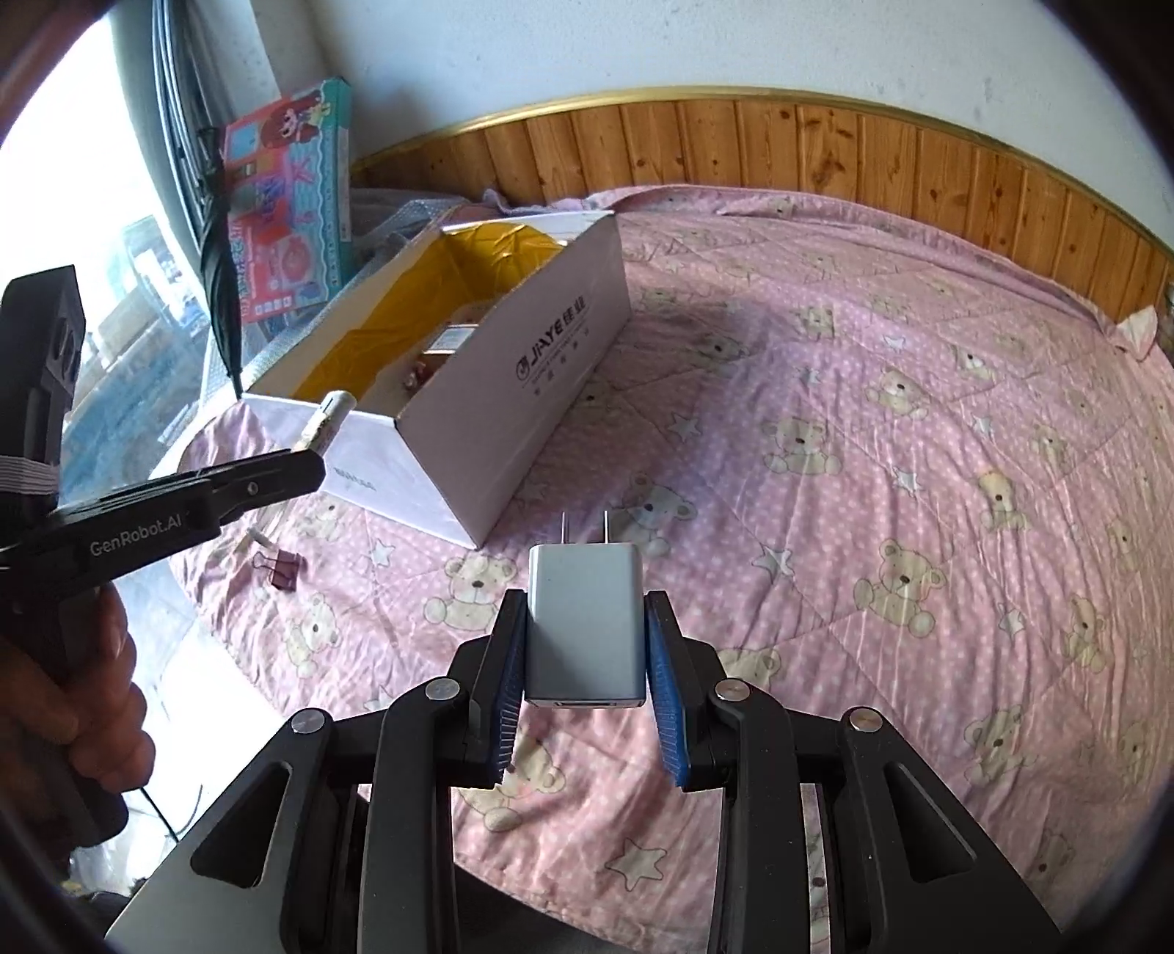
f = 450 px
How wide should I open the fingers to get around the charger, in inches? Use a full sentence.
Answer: The real-world width of the charger is close to 1.1 inches.
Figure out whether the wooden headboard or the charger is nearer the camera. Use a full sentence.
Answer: From the camera's viewpoint, the closer of the charger and the wooden headboard is the charger.
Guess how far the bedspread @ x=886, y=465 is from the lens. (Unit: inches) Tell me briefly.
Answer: The depth of the bedspread is 11.0 inches.
